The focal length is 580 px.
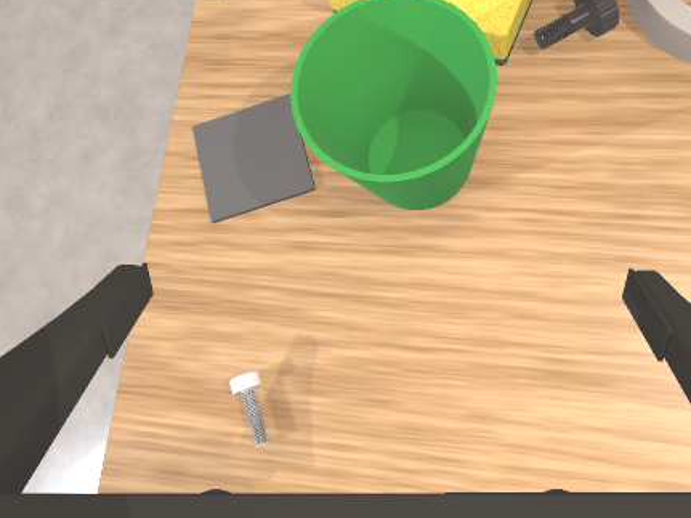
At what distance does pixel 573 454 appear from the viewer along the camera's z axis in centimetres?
28.1

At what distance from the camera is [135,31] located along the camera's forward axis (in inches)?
52.72

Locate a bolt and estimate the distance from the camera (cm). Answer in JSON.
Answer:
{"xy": [250, 403], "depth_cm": 31.6}

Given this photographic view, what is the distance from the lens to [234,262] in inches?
13.61

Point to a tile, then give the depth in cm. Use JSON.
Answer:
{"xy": [252, 159], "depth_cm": 35.2}

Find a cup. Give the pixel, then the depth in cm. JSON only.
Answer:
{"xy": [396, 97], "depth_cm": 31.9}

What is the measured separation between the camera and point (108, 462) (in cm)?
34.1

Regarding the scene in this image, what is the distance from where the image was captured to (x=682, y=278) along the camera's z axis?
11.13 inches

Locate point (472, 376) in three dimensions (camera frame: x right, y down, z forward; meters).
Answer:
(0.066, 0.060, 0.300)

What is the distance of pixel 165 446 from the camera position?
334 mm

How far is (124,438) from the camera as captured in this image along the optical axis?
13.43 inches

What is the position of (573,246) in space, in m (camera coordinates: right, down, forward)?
(0.122, -0.007, 0.299)

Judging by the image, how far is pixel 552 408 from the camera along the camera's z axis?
0.288 m

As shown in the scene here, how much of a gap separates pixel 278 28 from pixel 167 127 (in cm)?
96.5
